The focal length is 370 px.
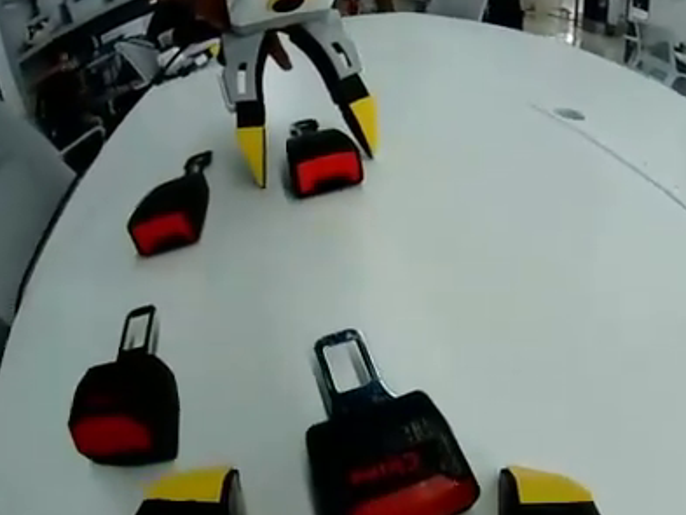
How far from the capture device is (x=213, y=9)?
0.24m

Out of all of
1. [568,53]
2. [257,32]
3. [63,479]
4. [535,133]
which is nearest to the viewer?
[63,479]

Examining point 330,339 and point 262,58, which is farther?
point 262,58

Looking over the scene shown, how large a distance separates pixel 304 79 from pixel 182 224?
433mm

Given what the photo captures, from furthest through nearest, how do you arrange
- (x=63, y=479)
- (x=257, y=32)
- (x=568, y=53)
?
1. (x=568, y=53)
2. (x=257, y=32)
3. (x=63, y=479)

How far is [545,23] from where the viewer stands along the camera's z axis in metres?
3.58

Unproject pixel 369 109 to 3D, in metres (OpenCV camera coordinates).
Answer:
(0.020, -0.119, 0.280)

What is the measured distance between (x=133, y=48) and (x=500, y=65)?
43.91 inches

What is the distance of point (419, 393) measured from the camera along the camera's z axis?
0.12 metres

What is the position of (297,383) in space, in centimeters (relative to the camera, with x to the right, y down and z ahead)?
(-2.0, 5.5, 15.5)

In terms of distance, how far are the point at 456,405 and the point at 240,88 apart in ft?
0.87

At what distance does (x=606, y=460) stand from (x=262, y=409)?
14.9 cm

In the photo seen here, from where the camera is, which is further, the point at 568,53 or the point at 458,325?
the point at 568,53

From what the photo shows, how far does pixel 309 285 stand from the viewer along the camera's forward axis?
0.20 m

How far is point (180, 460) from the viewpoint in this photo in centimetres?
13.0

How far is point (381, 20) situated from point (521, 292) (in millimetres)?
1370

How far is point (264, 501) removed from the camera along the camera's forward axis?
11.5 cm

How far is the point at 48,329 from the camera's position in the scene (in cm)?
20.8

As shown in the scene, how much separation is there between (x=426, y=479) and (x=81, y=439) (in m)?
0.14

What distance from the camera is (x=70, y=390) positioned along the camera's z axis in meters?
0.16

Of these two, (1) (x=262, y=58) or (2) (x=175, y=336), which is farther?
(1) (x=262, y=58)

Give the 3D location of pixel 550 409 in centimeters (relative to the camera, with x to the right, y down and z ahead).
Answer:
(8.7, 6.0, 12.7)

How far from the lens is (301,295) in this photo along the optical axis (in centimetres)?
19.4
